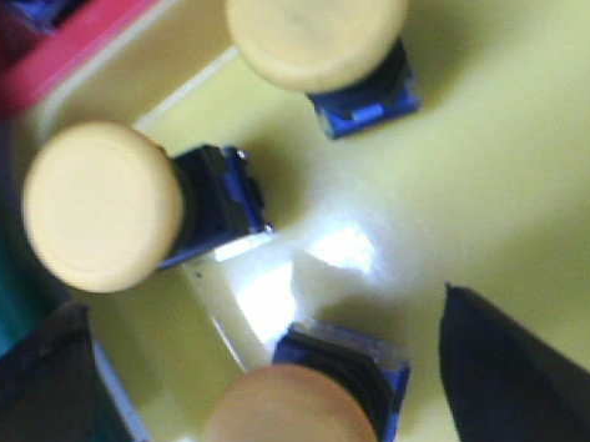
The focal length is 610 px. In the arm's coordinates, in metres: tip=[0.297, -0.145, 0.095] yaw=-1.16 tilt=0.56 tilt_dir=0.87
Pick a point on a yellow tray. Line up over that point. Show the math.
Yellow tray: at (518, 190)
Going straight down, the gripper lands at: (348, 308)
Offset right in the image ≈ 0.054 m
Offset up in the image ≈ 0.036 m
Image right, in the arm's axes = (cos(yaw), sin(yaw)) = (cos(-1.16), sin(-1.16)) = (0.399, -0.917)
Image up, in the arm's axes = (-sin(yaw), cos(yaw)) = (0.917, 0.399)
Move = offset right * image right + offset up * image up = 0.054 * (0.399, -0.917) + 0.036 * (0.917, 0.399) = (0.055, -0.035) m
Goal = tip + move = (0.297, -0.145) + (0.055, -0.035) = (0.352, -0.180) m
Distance to move = sqrt(0.055^2 + (-0.035)^2) = 0.065 m
Lined up to begin with (within 0.02 m)? 0.065 >= 0.02, so no
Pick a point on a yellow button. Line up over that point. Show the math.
Yellow button: at (102, 192)
Going straight down, the gripper lands at: (348, 308)
Offset right in the image ≈ -0.041 m
Offset up in the image ≈ 0.032 m
Image right, in the arm's axes = (cos(yaw), sin(yaw)) = (cos(-1.16), sin(-1.16)) = (0.399, -0.917)
Image up, in the arm's axes = (-sin(yaw), cos(yaw)) = (0.917, 0.399)
Move = offset right * image right + offset up * image up = -0.041 * (0.399, -0.917) + 0.032 * (0.917, 0.399) = (0.013, 0.050) m
Goal = tip + move = (0.297, -0.145) + (0.013, 0.050) = (0.310, -0.095) m
Distance to move = sqrt(0.013^2 + 0.050^2) = 0.052 m
Lined up to begin with (within 0.02 m)? 0.052 >= 0.02, so no
